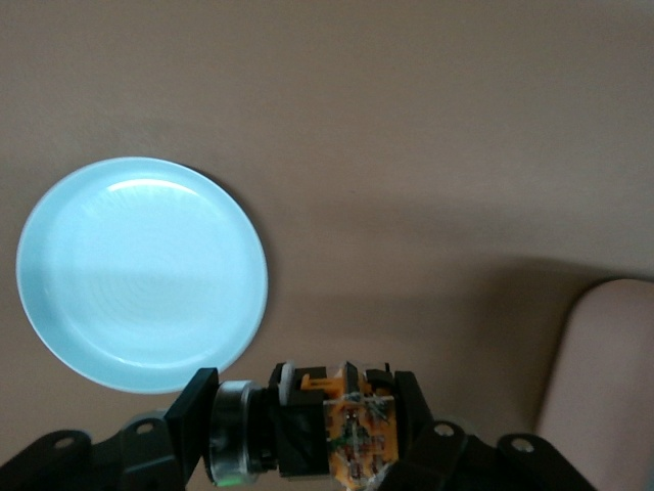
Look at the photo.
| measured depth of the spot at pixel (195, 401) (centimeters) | 13.0 |
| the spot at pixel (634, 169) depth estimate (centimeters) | 34.3 |
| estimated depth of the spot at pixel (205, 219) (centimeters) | 30.5 |
